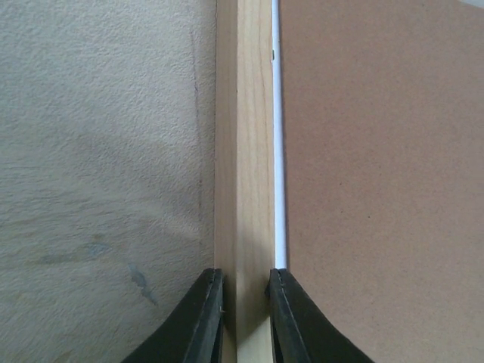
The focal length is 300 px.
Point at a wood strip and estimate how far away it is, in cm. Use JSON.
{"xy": [244, 145], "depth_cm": 9.4}
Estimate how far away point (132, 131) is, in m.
0.091
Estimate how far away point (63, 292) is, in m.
0.078
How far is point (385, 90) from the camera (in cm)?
15.6
